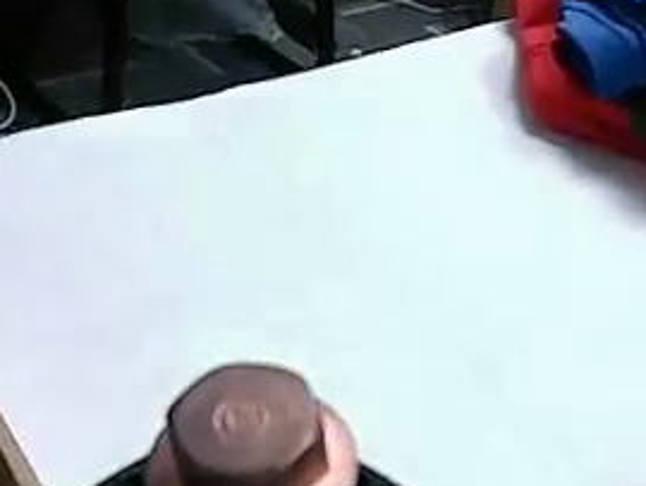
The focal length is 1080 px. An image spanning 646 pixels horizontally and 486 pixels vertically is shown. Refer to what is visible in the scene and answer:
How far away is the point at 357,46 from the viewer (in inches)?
86.31

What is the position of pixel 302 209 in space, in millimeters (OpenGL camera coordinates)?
(-8, 13, -421)

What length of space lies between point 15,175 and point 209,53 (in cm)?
174.0

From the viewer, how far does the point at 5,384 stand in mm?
329

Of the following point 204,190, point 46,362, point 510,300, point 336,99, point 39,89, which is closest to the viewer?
point 46,362

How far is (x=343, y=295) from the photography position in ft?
1.245

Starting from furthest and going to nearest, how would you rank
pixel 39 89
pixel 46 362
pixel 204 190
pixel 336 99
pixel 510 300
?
pixel 39 89
pixel 336 99
pixel 204 190
pixel 510 300
pixel 46 362

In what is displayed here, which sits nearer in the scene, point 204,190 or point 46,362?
point 46,362

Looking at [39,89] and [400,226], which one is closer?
[400,226]

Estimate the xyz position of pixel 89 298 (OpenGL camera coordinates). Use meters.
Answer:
(-0.080, -0.019, -0.366)

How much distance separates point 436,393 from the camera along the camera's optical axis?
0.342m

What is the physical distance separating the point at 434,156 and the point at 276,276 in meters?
0.110

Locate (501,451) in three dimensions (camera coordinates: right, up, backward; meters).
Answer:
(0.054, -0.063, -0.324)

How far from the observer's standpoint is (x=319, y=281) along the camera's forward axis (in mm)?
385

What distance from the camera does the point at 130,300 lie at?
0.367 meters

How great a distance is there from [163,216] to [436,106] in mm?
150

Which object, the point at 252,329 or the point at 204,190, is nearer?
the point at 252,329

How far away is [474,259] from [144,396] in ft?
0.456

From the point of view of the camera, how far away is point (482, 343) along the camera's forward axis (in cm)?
36.4

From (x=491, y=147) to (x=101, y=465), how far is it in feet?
0.776

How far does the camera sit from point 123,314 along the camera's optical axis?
1.184 feet

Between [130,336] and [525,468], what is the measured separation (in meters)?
0.133

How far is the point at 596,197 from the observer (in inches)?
17.49
